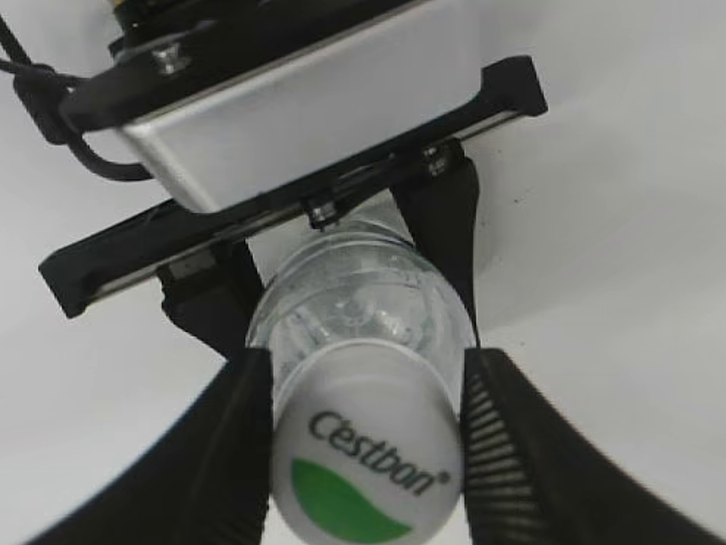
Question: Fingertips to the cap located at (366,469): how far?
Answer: 2.1 cm

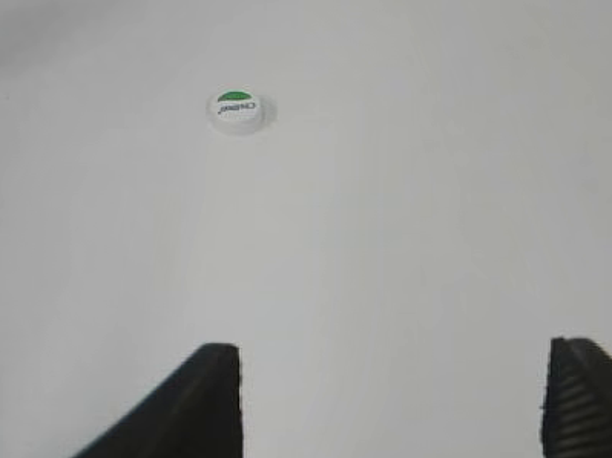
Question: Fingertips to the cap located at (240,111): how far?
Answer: 40.5 cm

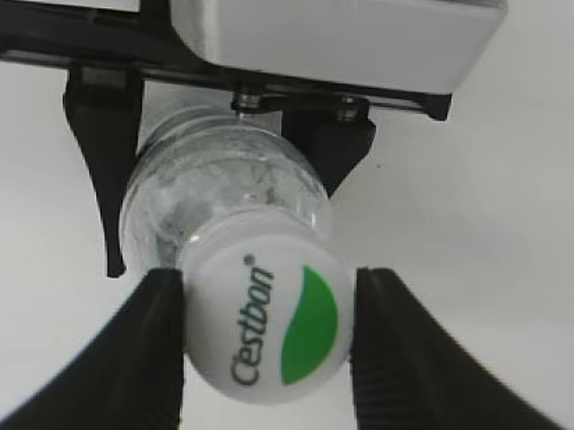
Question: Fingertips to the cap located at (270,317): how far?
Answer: 1.8 cm

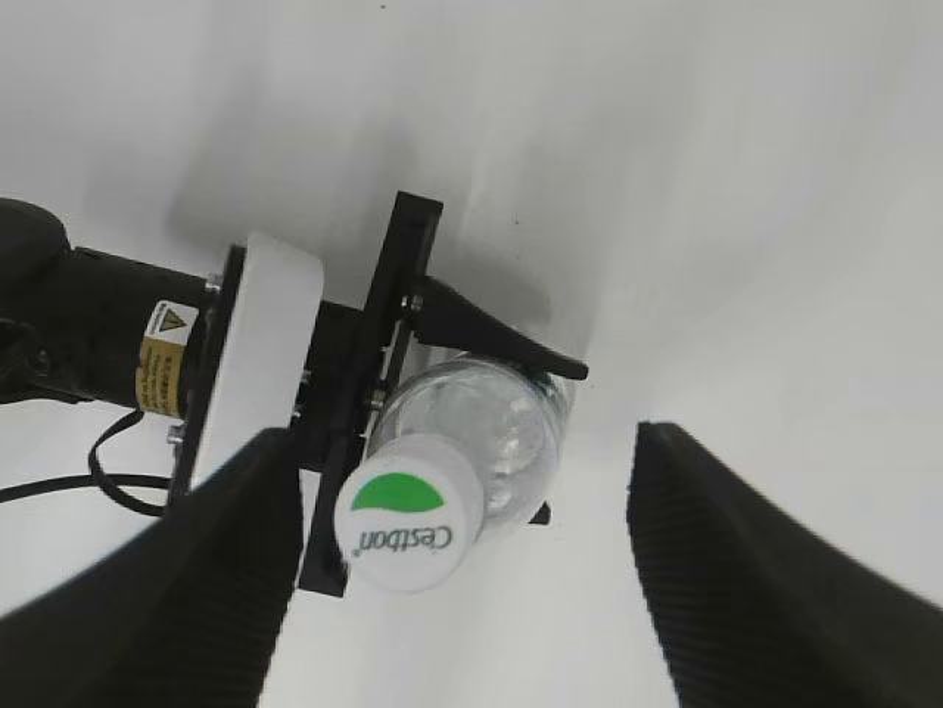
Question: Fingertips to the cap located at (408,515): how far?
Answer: 3.3 cm

